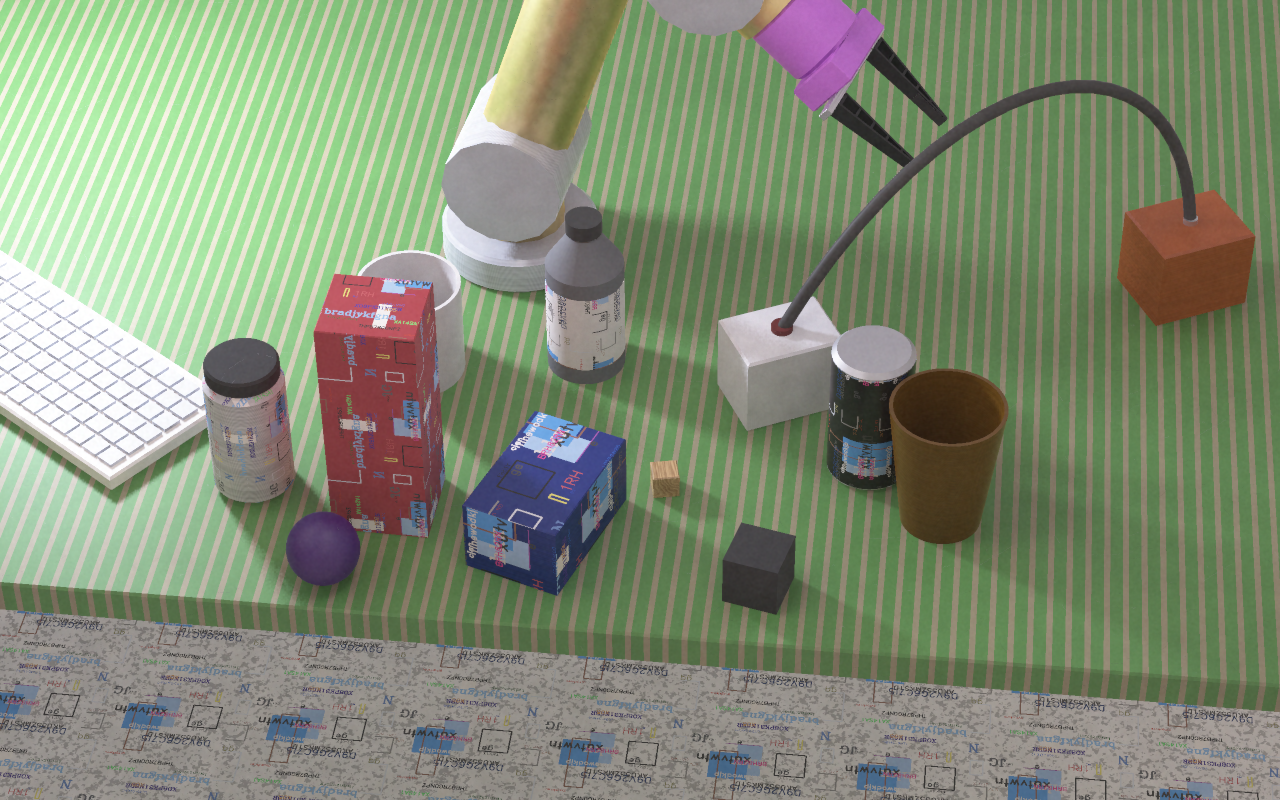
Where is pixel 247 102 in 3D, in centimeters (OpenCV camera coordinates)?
(-36.3, -27.5, 285.2)

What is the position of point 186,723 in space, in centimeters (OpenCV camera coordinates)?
(-51.9, 37.0, 352.8)

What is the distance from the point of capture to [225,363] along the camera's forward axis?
7.791 feet

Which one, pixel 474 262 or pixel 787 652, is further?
pixel 474 262

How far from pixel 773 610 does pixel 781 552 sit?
46 millimetres

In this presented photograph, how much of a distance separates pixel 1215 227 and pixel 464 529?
0.70m

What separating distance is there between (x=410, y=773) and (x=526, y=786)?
133mm

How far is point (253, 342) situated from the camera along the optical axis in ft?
7.85

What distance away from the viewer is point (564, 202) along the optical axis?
2.66m

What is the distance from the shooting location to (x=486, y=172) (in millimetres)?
2569

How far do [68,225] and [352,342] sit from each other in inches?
20.76

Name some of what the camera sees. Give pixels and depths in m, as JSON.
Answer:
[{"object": "box", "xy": [381, 403], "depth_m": 2.322}, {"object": "cup", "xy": [945, 450], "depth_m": 2.318}]

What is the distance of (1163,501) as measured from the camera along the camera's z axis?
2435 mm

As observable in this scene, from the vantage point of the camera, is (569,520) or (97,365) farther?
(97,365)

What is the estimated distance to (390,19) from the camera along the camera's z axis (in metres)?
2.95

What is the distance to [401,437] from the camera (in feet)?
7.68

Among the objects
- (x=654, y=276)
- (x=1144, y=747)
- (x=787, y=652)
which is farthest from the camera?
(x=1144, y=747)

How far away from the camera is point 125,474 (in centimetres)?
245.3
